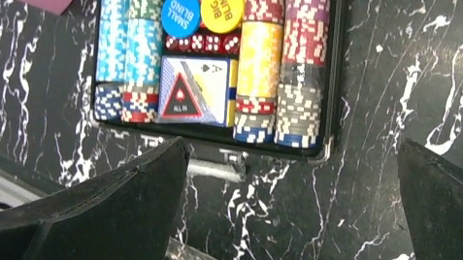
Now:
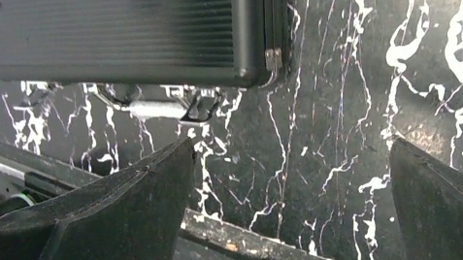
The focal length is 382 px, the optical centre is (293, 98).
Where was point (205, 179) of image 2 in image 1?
[243, 237]
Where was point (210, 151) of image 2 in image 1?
[252, 212]
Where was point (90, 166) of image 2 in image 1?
hidden
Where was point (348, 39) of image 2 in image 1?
[391, 132]
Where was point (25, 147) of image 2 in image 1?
[68, 185]
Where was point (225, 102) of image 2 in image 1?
[273, 170]
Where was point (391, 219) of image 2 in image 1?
out of view
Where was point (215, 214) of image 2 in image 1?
out of view
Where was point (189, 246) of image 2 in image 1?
out of view
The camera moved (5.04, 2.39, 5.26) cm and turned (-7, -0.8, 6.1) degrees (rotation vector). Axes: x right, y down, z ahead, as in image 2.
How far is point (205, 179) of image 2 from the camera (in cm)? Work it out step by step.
Same point in image 1: (243, 237)
Lens distortion: small
With the camera's turn undone = (243, 237) rotated by (7, 0.8, -6.1) degrees = (262, 190)
Parallax in x = 262 - 205 = 57 px
Pixels from centre = 262 - 293 = -31 px
Depth = (focal length × move right - pixels from centre × move ahead) / parallax = (382 × 5.04 - (-31) × 5.26) / 57 = (1925.28 - (-163.06)) / 57 = 2088.34 / 57 = 36.6 cm
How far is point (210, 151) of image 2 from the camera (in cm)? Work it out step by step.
Same point in image 1: (252, 212)
Lens distortion: small
With the camera's turn undone = (252, 212) rotated by (7, 0.8, -6.1) degrees = (268, 166)
Parallax in x = 268 - 210 = 58 px
Pixels from centre = 268 - 293 = -25 px
Depth = (focal length × move right - pixels from centre × move ahead) / parallax = (382 × 5.04 - (-25) × 5.26) / 58 = (1925.28 - (-131.5)) / 58 = 2056.78 / 58 = 35.5 cm
